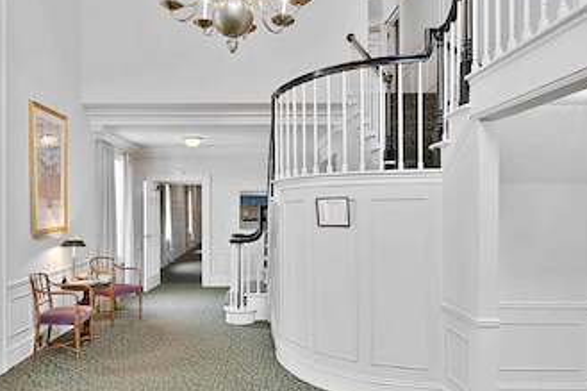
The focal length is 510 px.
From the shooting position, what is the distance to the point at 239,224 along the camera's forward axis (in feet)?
32.8

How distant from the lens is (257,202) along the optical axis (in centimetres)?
1023

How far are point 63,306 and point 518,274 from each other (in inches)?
181

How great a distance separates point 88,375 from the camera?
4398 millimetres

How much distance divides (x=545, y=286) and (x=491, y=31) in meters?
2.01

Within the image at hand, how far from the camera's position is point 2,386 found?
13.3 ft

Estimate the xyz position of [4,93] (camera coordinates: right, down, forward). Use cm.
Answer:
(-265, -92, 448)

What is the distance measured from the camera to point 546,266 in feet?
13.3

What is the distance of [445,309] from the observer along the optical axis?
3869 mm

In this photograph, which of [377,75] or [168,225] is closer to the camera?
[377,75]

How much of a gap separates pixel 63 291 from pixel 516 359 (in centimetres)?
442

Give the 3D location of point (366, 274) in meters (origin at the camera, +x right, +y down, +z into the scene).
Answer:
(0.57, 0.64, 4.10)

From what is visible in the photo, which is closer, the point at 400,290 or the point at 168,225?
the point at 400,290

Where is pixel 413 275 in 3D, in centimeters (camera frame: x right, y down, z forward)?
(92, 64, 401)

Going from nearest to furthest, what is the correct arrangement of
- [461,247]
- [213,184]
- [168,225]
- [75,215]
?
[461,247] < [75,215] < [213,184] < [168,225]

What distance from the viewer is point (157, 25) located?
672cm

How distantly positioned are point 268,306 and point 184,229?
9.66m

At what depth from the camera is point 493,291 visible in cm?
337

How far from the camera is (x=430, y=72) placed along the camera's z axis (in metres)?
6.91

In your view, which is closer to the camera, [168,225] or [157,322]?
[157,322]

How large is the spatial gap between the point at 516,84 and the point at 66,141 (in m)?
5.03

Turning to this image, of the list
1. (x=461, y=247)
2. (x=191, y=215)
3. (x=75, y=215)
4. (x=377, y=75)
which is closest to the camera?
(x=461, y=247)

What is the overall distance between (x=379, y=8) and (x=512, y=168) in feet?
23.9
